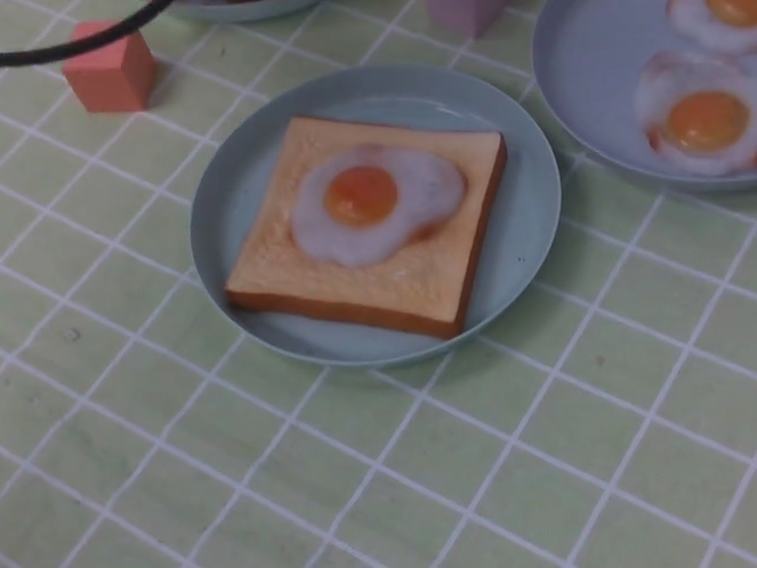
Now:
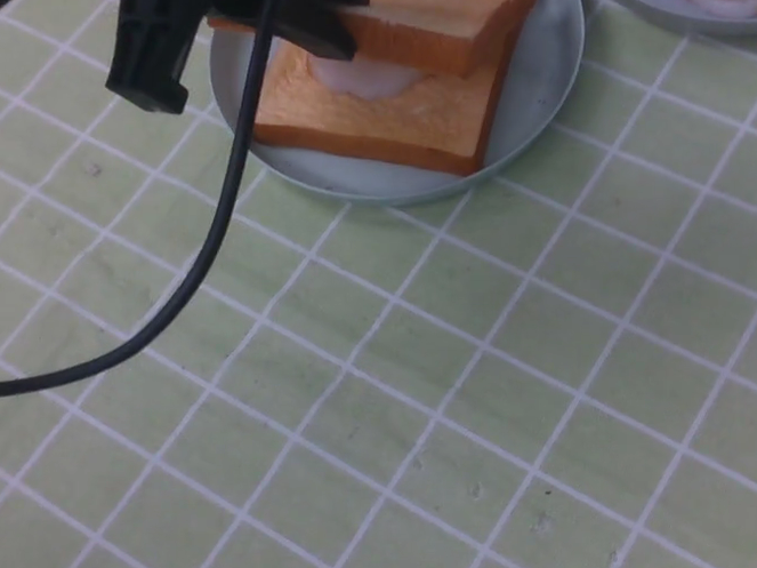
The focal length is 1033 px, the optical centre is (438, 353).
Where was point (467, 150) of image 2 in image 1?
[448, 314]
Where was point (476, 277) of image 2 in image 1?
[459, 441]
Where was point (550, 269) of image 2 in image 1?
[534, 432]
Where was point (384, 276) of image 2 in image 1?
[365, 441]
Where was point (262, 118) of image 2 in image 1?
[241, 284]
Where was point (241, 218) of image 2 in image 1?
[221, 383]
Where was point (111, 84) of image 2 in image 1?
moved
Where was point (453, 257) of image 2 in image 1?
[436, 421]
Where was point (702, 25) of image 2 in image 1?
[678, 183]
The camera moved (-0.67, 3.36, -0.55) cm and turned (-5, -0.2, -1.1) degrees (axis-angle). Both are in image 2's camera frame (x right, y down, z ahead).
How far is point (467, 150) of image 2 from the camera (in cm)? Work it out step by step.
Same point in image 1: (448, 314)
Lens distortion: small
Without the rotation = (448, 314) rotated by (5, 0.2, 1.1) degrees = (453, 223)
Parallax in y = 223 - 150 = 73 px
Pixels from centre = 223 - 353 = -130 px
Depth = (focal length * move down - pixels from centre * move ahead) / parallax = (1033 * 3.36 - (-130) * (-0.55)) / 73 = (3470.88 - 71.5) / 73 = 3399.38 / 73 = 46.6 cm
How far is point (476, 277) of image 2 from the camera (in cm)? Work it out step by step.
Same point in image 1: (459, 441)
Lens distortion: small
Without the rotation = (459, 441) rotated by (5, 0.2, 1.1) degrees = (462, 351)
Parallax in y = 351 - 277 = 74 px
Pixels from centre = 351 - 353 = -2 px
Depth = (focal length * move down - pixels from centre * move ahead) / parallax = (1033 * 3.36 - (-2) * (-0.55)) / 74 = (3470.88 - 1.1) / 74 = 3469.78 / 74 = 46.9 cm
